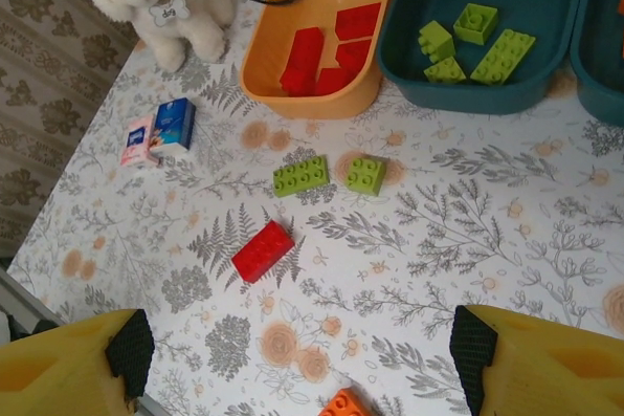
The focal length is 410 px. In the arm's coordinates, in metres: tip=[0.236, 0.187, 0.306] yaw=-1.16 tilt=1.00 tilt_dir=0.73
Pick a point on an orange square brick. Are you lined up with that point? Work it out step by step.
Orange square brick: pixel (351, 403)
Going straight down, the gripper lands at: (461, 367)
Offset right in the image ≈ -0.089 m
Offset up in the image ≈ -0.024 m
Image right, in the arm's axes = (cos(yaw), sin(yaw)) = (cos(-1.16), sin(-1.16)) = (0.399, -0.917)
Image up, in the arm's axes = (-sin(yaw), cos(yaw)) = (0.917, 0.399)
Move = offset right * image right + offset up * image up = -0.089 * (0.399, -0.917) + (-0.024) * (0.917, 0.399) = (-0.058, 0.072) m
Target = tip + move = (0.236, 0.187) + (-0.058, 0.072) = (0.178, 0.259) m
Distance to move = sqrt((-0.058)^2 + 0.072^2) = 0.092 m
Lined up (within 0.02 m)? 0.092 >= 0.02, so no
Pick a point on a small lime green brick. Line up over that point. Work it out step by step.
Small lime green brick: pixel (364, 178)
Going straight down, the gripper lands at: (461, 367)
Offset right in the image ≈ -0.055 m
Offset up in the image ≈ 0.171 m
Image right, in the arm's axes = (cos(yaw), sin(yaw)) = (cos(-1.16), sin(-1.16)) = (0.399, -0.917)
Image up, in the arm's axes = (-sin(yaw), cos(yaw)) = (0.917, 0.399)
Move = offset right * image right + offset up * image up = -0.055 * (0.399, -0.917) + 0.171 * (0.917, 0.399) = (0.135, 0.119) m
Target = tip + move = (0.236, 0.187) + (0.135, 0.119) = (0.371, 0.306) m
Distance to move = sqrt(0.135^2 + 0.119^2) = 0.180 m
Already lined up (within 0.02 m)? 0.180 >= 0.02, so no
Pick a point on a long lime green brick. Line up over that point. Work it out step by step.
Long lime green brick: pixel (511, 45)
Going straight down, the gripper lands at: (461, 367)
Offset right in the image ≈ 0.106 m
Offset up in the image ≈ 0.282 m
Image right, in the arm's axes = (cos(yaw), sin(yaw)) = (cos(-1.16), sin(-1.16)) = (0.399, -0.917)
Image up, in the arm's axes = (-sin(yaw), cos(yaw)) = (0.917, 0.399)
Move = offset right * image right + offset up * image up = 0.106 * (0.399, -0.917) + 0.282 * (0.917, 0.399) = (0.301, 0.015) m
Target = tip + move = (0.236, 0.187) + (0.301, 0.015) = (0.537, 0.202) m
Distance to move = sqrt(0.301^2 + 0.015^2) = 0.301 m
Already lined up (within 0.02 m)? 0.301 >= 0.02, so no
